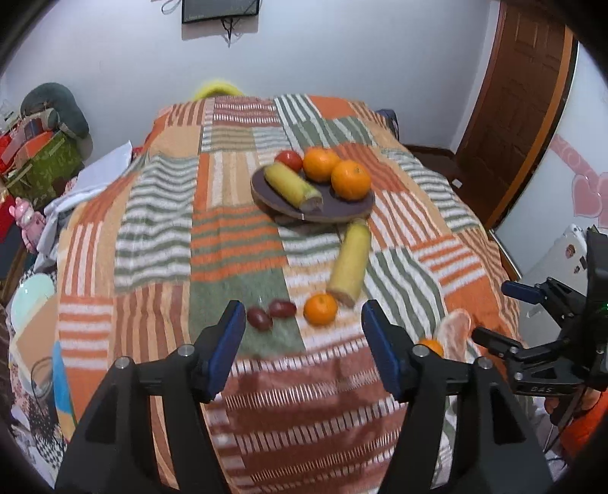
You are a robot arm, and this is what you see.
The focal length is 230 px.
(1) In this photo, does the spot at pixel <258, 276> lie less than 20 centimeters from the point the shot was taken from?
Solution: no
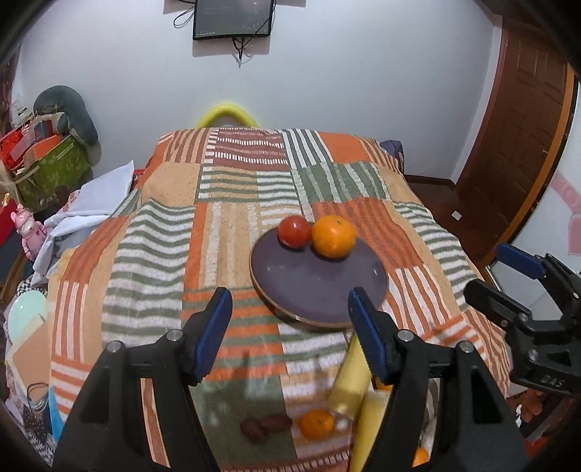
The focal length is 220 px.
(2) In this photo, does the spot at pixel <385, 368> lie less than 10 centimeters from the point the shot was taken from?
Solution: yes
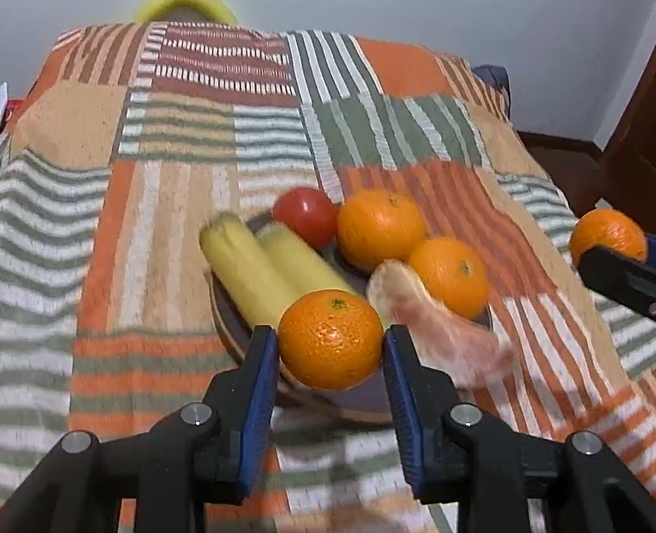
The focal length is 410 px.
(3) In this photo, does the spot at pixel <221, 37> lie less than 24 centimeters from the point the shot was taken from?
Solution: no
